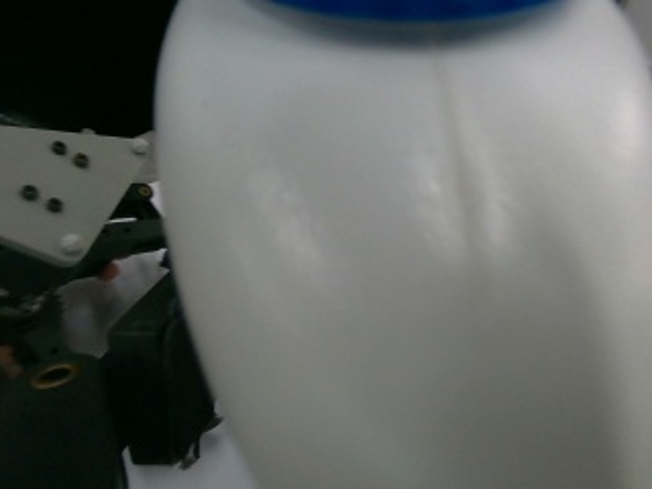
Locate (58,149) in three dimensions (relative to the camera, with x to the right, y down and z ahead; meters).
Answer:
(-0.084, -0.030, 0.145)

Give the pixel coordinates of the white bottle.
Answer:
[418, 253]

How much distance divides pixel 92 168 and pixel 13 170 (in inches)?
0.92

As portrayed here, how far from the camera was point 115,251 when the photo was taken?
217 millimetres

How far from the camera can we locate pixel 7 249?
0.143 meters

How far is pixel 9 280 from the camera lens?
15.5 centimetres

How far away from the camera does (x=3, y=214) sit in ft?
0.417

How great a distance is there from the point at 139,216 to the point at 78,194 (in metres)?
0.089

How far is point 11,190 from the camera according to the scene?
0.431ft

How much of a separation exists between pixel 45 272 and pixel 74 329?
0.346ft

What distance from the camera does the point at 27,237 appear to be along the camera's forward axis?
0.129 meters

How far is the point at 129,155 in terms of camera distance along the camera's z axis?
16.7cm

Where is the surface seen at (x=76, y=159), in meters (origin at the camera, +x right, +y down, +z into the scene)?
(-0.080, -0.027, 0.149)

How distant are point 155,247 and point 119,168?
76 millimetres

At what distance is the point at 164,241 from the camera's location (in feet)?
0.757
